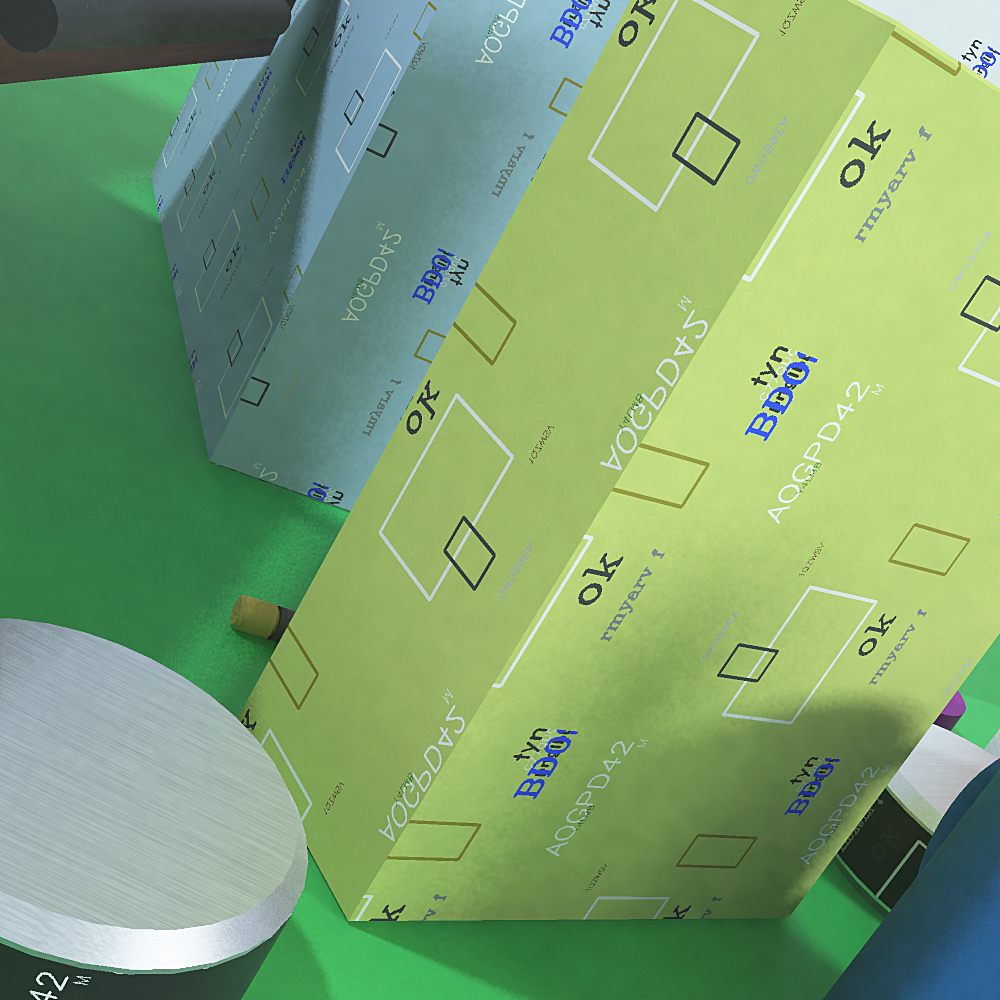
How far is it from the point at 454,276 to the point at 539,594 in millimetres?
196

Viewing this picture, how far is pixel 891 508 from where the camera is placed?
1.053ft

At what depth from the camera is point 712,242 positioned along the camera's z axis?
0.268m

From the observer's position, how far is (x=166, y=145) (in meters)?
0.700

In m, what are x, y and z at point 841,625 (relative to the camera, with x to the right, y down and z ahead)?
(0.075, 0.028, 0.337)

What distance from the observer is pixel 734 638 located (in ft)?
1.050

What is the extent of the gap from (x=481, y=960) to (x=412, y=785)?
0.047 m

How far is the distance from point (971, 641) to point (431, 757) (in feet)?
0.478

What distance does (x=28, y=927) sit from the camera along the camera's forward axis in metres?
0.219

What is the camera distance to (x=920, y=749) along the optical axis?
462mm

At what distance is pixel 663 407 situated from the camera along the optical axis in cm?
27.0

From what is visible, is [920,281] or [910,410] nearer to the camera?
[920,281]

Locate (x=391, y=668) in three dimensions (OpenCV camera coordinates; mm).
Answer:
(-22, 35, 314)

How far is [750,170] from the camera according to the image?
26.4 cm

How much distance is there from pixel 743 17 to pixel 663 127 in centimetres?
2.4

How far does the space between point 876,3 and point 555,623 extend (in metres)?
0.342

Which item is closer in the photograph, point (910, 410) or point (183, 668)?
point (910, 410)

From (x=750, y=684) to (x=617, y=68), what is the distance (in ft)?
0.437

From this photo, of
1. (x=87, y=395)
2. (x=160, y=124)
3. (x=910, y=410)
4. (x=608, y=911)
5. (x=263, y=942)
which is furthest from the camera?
(x=160, y=124)

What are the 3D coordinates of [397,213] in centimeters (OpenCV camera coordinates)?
(-3.0, -8.4, 44.6)

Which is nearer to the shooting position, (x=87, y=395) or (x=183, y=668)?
(x=183, y=668)

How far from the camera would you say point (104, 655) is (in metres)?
0.285

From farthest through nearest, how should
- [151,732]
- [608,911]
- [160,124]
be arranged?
[160,124]
[608,911]
[151,732]
